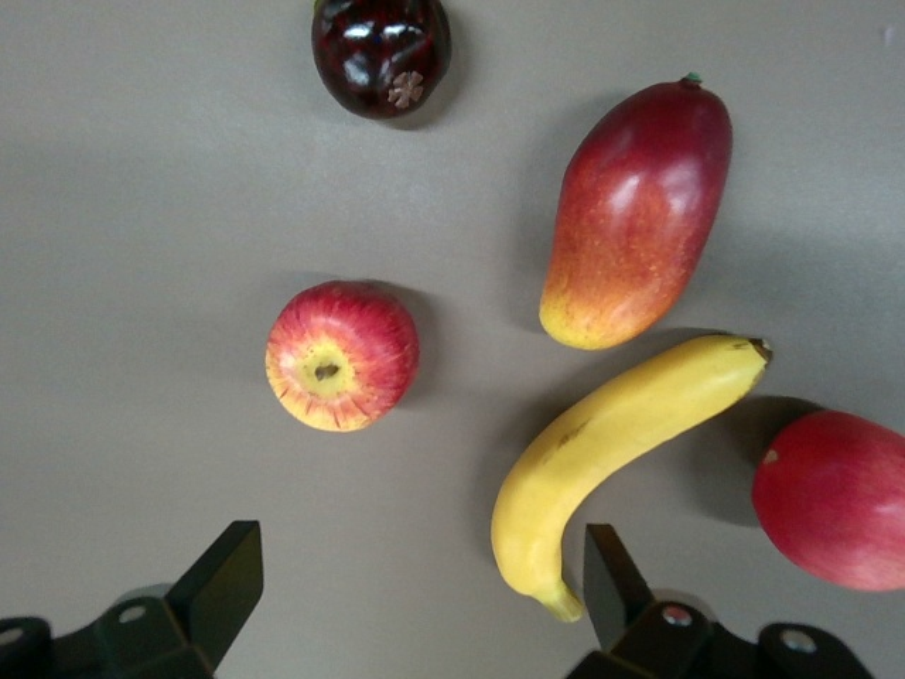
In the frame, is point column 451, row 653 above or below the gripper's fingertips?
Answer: Below.
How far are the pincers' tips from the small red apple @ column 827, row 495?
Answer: 180mm.
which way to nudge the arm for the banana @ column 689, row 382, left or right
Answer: Right.
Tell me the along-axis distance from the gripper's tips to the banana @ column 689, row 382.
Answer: 95mm.
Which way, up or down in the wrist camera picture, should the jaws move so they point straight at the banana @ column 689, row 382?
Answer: Up.
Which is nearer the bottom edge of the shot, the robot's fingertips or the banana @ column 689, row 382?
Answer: The robot's fingertips.
